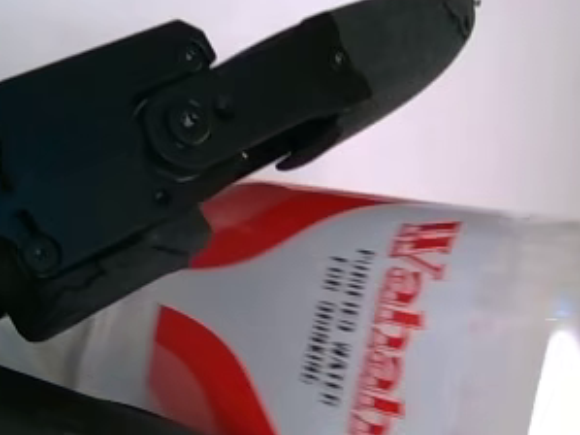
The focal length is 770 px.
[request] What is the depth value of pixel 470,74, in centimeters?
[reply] The camera is 37.5 cm from pixel 470,74.
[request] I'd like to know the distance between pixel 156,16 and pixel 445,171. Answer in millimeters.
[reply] That's roughly 198 mm.
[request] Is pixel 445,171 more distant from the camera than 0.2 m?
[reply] yes
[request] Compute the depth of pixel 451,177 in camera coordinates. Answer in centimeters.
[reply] 37.1 cm.
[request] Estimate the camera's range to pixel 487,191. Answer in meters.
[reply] I'd estimate 0.414 m.
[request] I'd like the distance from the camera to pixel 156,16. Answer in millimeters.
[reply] That's 200 mm.
